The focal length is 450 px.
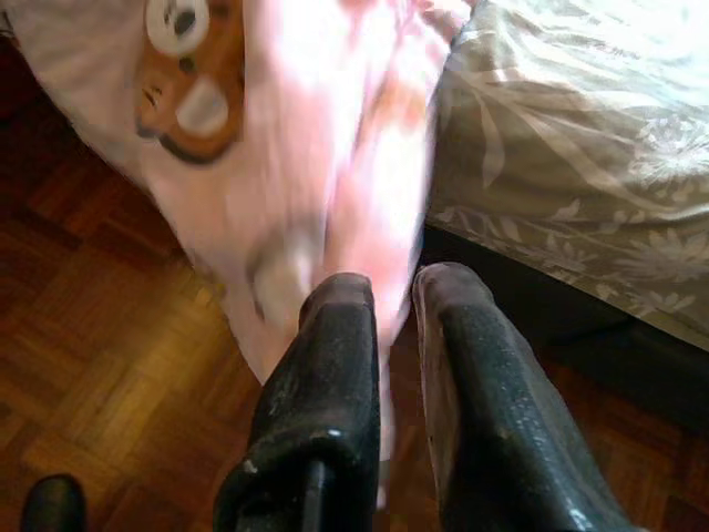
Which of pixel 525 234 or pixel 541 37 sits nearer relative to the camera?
pixel 541 37

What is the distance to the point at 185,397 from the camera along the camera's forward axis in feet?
2.30

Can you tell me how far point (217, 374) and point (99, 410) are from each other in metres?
0.18

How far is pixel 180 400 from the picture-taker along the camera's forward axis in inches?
27.52

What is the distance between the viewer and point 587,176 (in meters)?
0.45

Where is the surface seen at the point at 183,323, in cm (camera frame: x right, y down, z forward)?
(-28.1, 10.4, 74.3)

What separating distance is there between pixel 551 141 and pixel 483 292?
1.356ft

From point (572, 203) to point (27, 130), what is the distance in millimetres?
997

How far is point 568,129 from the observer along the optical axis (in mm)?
434

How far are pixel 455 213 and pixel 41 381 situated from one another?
672mm

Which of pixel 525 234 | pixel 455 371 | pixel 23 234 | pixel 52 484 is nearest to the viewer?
pixel 455 371

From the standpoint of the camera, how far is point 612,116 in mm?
436

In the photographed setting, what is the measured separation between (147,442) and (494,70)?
69.1 cm

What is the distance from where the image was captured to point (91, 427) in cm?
67.4

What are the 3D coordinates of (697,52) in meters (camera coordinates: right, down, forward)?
(0.377, -0.226, 0.479)

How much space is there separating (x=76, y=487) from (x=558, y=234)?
752mm

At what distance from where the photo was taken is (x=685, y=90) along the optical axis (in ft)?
1.50

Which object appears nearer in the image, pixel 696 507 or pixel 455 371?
pixel 455 371

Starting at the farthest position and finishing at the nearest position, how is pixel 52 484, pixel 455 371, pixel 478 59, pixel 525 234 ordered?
1. pixel 52 484
2. pixel 525 234
3. pixel 478 59
4. pixel 455 371

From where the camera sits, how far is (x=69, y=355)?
70.7 cm

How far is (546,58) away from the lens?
437mm

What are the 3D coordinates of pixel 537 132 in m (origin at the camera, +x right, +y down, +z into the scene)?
(0.185, -0.127, 0.437)

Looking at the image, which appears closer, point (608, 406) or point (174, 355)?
point (174, 355)
